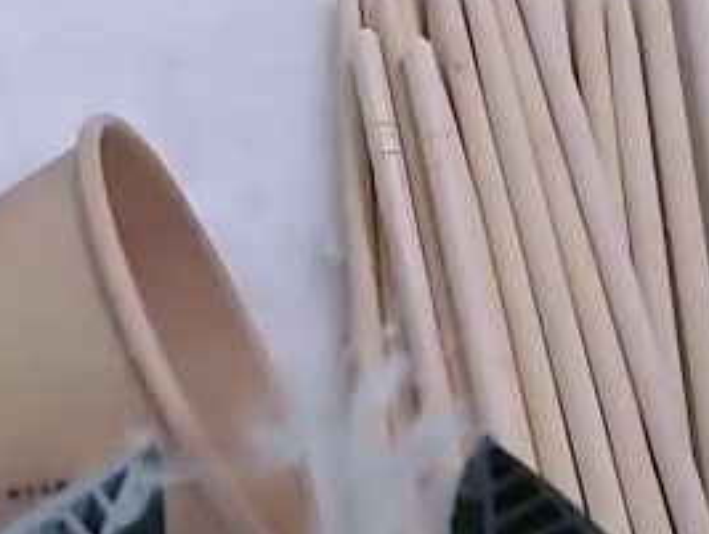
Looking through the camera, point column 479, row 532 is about 12.4 cm away.
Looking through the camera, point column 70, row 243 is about 14.5 cm away.
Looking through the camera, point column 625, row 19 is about 21.7 cm away.
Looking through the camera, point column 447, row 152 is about 20.5 cm away.
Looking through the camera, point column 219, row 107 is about 21.7 cm away.
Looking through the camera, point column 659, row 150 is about 21.1 cm away.
